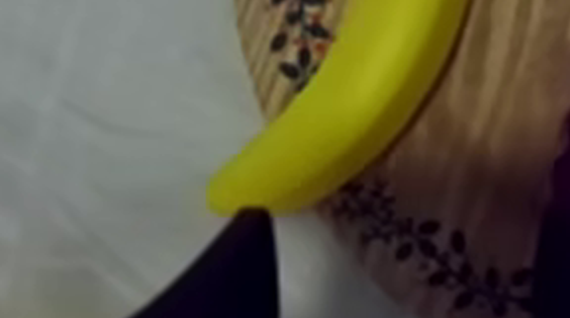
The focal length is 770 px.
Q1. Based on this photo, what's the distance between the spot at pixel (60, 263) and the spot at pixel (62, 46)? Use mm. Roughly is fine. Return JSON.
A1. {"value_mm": 101}

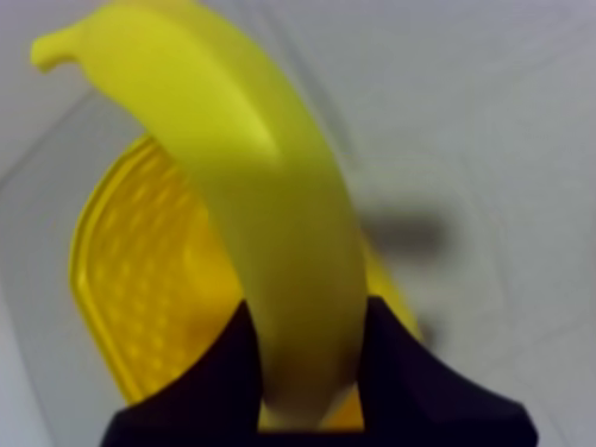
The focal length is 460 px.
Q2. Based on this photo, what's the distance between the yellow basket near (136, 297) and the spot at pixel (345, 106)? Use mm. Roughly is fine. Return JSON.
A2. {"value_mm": 217}

